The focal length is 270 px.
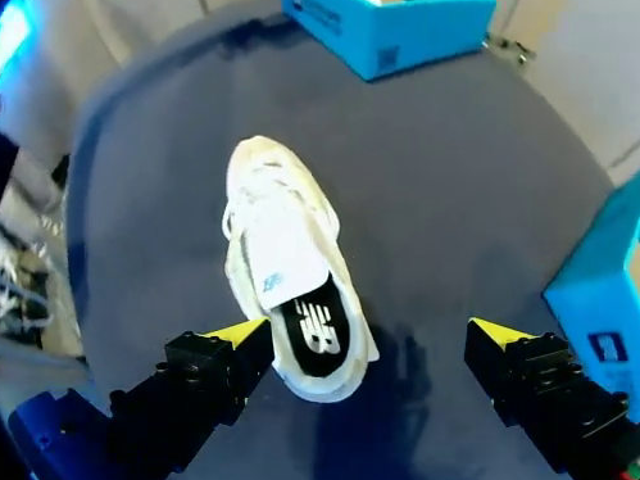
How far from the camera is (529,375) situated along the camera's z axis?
54 millimetres

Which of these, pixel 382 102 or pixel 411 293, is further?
pixel 382 102

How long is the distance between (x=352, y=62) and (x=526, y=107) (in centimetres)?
33.4

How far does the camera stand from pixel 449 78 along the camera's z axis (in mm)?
372

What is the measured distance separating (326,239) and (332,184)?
128 millimetres

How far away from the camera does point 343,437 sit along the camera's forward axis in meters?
0.240

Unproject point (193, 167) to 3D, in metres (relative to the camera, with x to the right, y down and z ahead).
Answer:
(-0.193, -0.102, 0.361)

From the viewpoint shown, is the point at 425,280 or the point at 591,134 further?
the point at 591,134

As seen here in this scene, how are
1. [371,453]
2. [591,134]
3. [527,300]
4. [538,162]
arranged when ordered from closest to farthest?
[371,453], [527,300], [538,162], [591,134]

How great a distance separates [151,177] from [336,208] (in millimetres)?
304

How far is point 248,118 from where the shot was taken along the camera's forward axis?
377mm

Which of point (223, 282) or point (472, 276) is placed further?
point (223, 282)

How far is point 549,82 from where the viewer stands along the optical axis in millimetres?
938

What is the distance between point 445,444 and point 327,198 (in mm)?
331

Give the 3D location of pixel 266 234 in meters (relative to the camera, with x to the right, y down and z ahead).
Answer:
(-0.044, -0.004, 0.216)

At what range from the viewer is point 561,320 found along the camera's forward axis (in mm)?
232

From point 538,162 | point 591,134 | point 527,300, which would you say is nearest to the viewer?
point 527,300

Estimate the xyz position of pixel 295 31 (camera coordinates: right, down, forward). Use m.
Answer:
(-0.075, -0.437, 0.450)

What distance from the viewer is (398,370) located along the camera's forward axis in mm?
257

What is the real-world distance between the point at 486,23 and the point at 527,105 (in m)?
0.191

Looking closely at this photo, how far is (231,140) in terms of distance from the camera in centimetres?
36.8

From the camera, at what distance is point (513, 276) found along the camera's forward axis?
269 mm

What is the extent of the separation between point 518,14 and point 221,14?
2.178 metres
